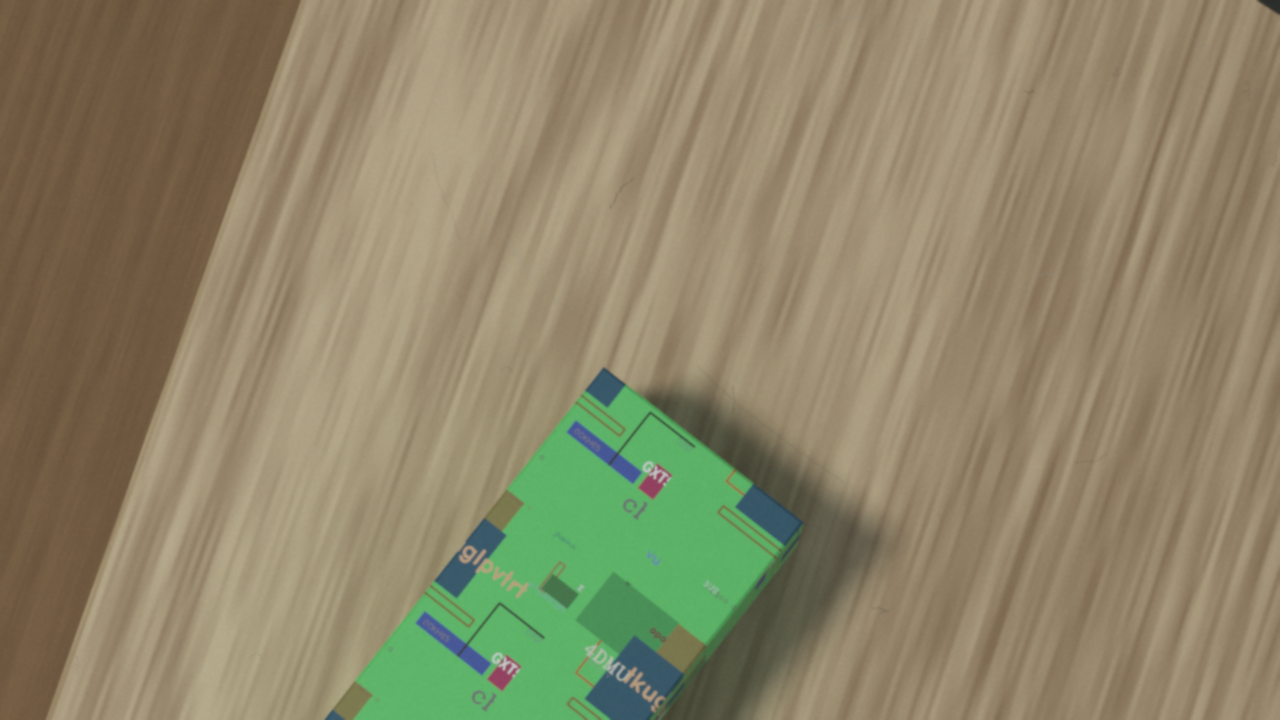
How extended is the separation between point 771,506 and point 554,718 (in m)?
0.086

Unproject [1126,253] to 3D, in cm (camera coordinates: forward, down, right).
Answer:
(149.1, -3.2, 14.7)

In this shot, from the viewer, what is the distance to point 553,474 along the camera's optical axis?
4.635 ft

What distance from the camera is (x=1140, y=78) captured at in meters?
1.498

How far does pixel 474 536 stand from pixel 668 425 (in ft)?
0.210

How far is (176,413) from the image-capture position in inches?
58.45

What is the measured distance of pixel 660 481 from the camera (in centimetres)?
141.3

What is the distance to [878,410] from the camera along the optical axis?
1484mm

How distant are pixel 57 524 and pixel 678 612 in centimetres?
80.2

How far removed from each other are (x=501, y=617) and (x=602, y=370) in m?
0.077

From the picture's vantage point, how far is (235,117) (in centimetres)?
218.8

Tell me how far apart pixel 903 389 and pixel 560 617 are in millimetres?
143

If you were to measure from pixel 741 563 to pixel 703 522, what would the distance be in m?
0.016

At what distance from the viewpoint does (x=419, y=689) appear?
1405mm

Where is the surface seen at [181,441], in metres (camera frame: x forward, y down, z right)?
(1.484, 0.024, -0.138)

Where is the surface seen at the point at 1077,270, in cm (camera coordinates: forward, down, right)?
(149.0, -2.7, 13.2)

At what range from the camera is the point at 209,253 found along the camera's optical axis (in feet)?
7.153

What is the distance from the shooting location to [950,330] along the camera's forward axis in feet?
4.880
